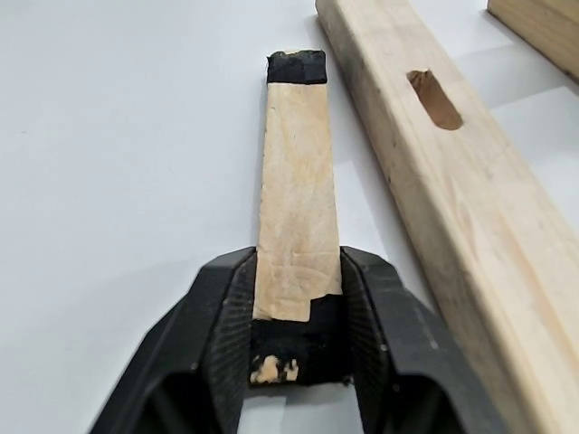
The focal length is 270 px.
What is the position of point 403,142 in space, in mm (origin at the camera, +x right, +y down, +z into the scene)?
(44, -39, 112)

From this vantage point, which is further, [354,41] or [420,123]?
[354,41]

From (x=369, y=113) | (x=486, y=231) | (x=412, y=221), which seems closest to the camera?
(x=486, y=231)

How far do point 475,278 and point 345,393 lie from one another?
0.055 metres

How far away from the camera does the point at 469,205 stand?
0.093 meters

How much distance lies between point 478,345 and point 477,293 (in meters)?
0.015

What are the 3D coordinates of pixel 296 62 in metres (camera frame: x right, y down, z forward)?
(0.000, -0.087, 0.138)

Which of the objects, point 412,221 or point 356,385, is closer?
point 356,385

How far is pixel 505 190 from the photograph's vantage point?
3.78 inches

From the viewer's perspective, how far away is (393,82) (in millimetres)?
126

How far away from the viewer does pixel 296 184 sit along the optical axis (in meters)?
0.108

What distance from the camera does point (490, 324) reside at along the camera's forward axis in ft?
0.245

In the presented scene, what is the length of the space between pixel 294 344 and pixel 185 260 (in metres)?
0.059

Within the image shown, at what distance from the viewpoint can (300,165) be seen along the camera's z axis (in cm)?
11.2

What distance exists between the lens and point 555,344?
2.75 inches

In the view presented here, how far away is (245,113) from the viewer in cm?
15.1

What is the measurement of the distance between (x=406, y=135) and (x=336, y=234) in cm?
5.2

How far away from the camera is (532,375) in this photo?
0.218 ft

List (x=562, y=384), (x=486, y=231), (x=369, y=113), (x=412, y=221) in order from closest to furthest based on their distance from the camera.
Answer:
(x=562, y=384), (x=486, y=231), (x=412, y=221), (x=369, y=113)

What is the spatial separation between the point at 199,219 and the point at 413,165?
9.1cm

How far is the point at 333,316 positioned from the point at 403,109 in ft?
0.302

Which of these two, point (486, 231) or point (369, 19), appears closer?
point (486, 231)

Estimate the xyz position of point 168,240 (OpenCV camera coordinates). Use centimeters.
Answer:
(-5.3, 0.1, 11.5)
